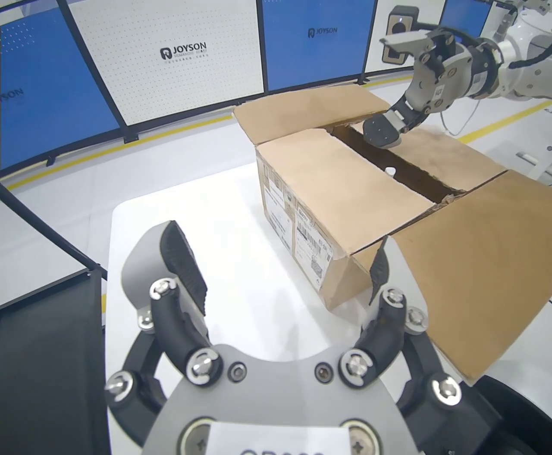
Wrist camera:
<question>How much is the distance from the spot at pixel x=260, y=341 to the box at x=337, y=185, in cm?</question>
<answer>24.2 cm</answer>
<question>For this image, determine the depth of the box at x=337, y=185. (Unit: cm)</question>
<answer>25.5 cm</answer>
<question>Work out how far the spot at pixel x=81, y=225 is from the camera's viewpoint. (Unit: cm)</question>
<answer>125.0 cm</answer>
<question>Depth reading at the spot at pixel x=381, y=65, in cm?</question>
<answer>275.1 cm</answer>
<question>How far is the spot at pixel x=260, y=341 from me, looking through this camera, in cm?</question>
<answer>29.5 cm</answer>
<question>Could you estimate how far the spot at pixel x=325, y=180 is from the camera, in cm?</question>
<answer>26.2 cm</answer>
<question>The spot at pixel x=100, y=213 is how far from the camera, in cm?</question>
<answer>131.1 cm</answer>
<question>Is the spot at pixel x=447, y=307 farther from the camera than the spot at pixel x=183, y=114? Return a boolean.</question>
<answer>False</answer>
